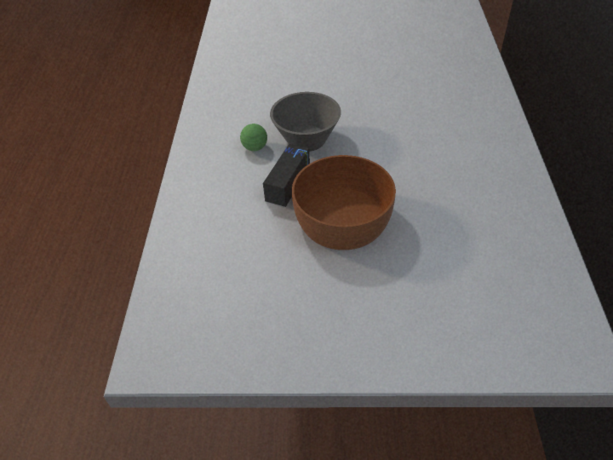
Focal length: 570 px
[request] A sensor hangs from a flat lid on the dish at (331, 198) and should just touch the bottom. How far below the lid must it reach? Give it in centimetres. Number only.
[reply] 5.0
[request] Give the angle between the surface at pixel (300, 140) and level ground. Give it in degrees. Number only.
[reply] 65
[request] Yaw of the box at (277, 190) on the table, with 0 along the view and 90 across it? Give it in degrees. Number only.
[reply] 24
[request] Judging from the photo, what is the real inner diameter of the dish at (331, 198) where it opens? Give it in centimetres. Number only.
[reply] 12.3
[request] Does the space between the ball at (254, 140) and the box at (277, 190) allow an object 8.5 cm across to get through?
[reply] no
